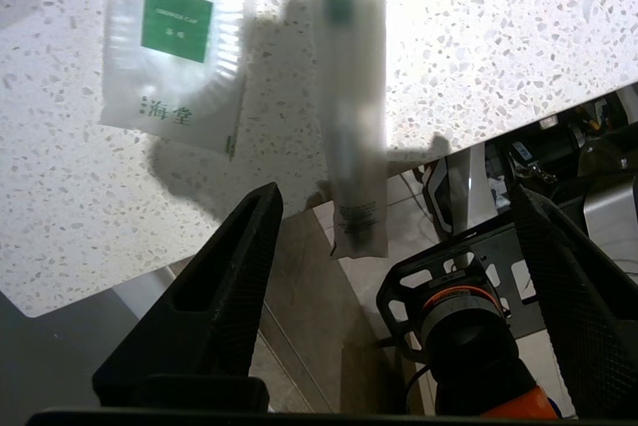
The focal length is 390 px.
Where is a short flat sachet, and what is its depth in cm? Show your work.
Pixel: (173, 71)
Endpoints: (103, 60), (243, 79)
Apparent size = √((243 − 103)² + (79 − 60)²) = 141 px
Physical size ≈ 6.6 cm
Depth = focal length × physical size / apparent size = 390 × 6.6 / 141 = 18.3 cm
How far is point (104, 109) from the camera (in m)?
0.194
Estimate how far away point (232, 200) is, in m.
0.229
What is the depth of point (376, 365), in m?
1.264
